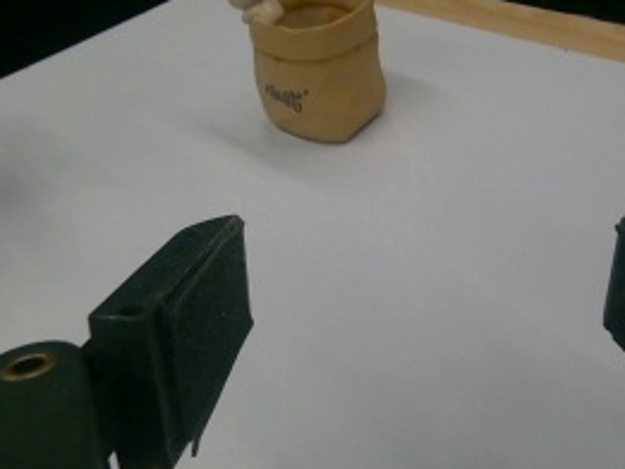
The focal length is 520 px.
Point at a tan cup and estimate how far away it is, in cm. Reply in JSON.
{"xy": [319, 75], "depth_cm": 29.7}
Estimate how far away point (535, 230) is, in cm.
26.2
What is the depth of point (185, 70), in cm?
42.6
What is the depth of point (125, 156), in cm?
34.8
